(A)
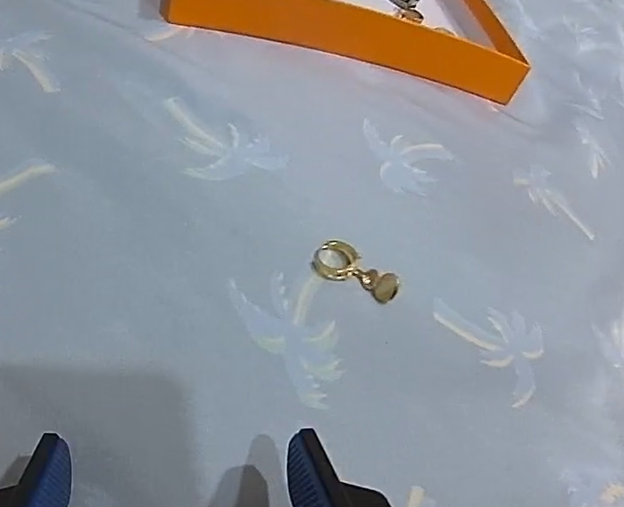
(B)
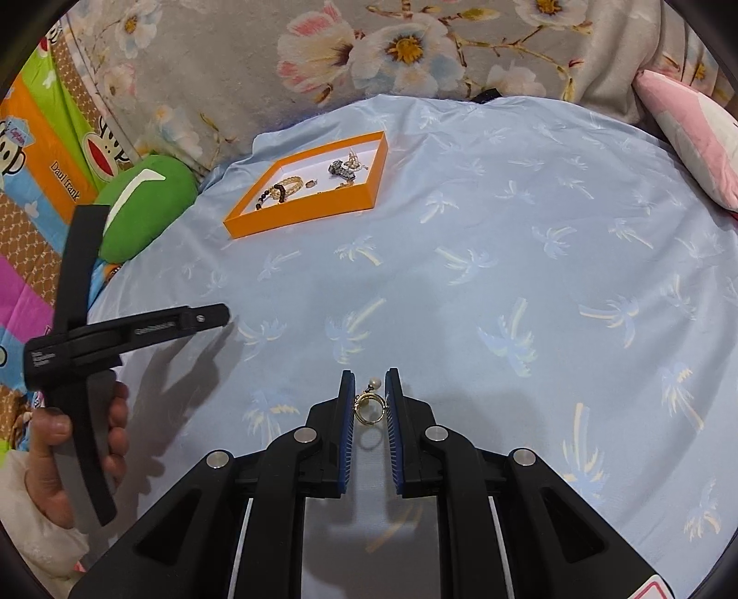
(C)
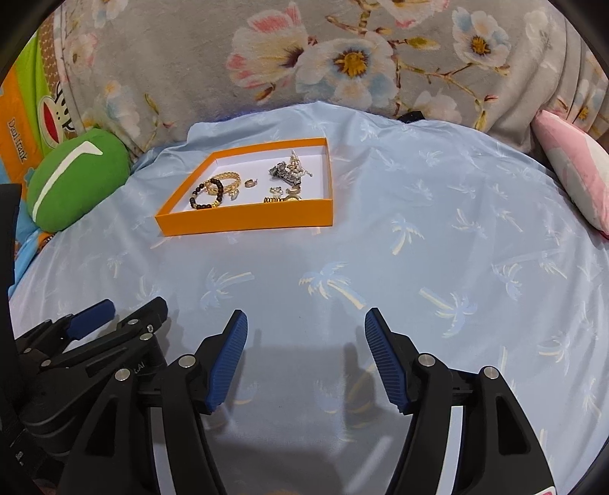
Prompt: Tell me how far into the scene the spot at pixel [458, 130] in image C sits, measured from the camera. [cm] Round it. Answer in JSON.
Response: {"value_cm": 39}

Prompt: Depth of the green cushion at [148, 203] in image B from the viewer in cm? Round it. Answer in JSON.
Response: {"value_cm": 51}

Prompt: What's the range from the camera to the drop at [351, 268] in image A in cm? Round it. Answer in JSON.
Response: {"value_cm": 18}

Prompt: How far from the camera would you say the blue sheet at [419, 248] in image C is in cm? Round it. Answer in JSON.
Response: {"value_cm": 20}

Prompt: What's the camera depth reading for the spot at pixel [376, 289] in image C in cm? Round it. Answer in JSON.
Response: {"value_cm": 17}

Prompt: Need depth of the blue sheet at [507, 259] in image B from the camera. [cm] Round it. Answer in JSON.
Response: {"value_cm": 20}

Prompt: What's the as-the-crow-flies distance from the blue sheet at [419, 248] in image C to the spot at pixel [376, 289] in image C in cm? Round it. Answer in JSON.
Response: {"value_cm": 7}

